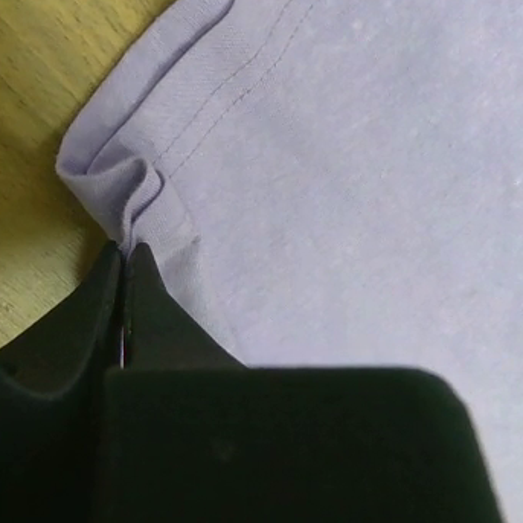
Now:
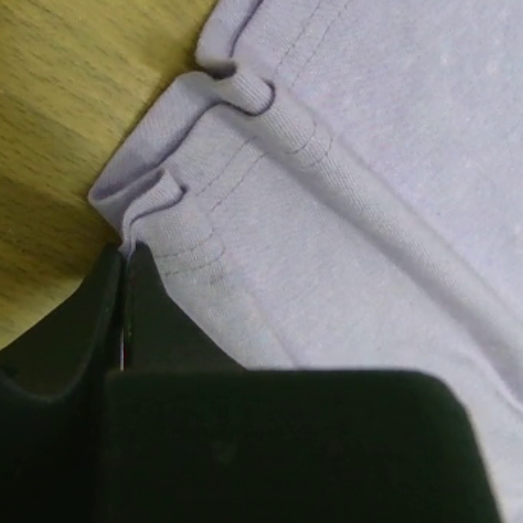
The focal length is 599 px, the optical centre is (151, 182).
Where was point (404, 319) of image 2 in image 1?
[410, 163]
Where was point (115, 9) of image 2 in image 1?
out of view
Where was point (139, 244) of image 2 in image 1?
on the gripper
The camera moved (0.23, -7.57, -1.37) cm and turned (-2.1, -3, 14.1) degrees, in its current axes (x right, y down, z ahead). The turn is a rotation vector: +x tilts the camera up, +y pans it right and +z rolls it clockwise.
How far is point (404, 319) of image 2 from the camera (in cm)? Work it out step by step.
In image 1: (410, 163)
Lens distortion: small
Without the rotation = (410, 163) rotated by (2.1, 3, -14.1) degrees = (433, 72)
Parallax in y = 72 − 319 = -247 px
Pixels from centre = 72 − 182 = -110 px
Depth = (focal length × move down − pixels from centre × move ahead) ÷ parallax = (599 × (-7.57) − (-110) × (-1.37)) ÷ (-247) = (-4534.43 − 150.7) ÷ (-247) = -4685.13 ÷ (-247) = 19.0 cm
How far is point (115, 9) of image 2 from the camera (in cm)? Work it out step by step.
In image 1: out of view, so can't triangulate
Estimated depth ≈ 13.8 cm
